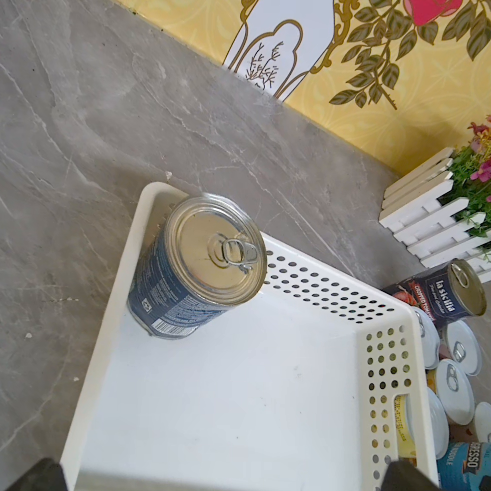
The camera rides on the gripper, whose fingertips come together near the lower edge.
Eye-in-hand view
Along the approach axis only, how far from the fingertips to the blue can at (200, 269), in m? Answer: The along-axis distance from the fingertips to the blue can at (200, 269) works out to 0.16 m.
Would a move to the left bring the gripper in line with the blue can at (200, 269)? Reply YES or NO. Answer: YES
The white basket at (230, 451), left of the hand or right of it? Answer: The white basket at (230, 451) lies to the gripper's right.
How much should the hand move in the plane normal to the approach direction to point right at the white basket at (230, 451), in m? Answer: In the tool frame, pointing the fingers straight at the white basket at (230, 451) calls for a shift of 0.01 m to the right and 0.19 m down.
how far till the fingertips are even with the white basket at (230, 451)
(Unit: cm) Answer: The white basket at (230, 451) lies ahead of the gripper tips, along the gripper axis, by 16 cm.
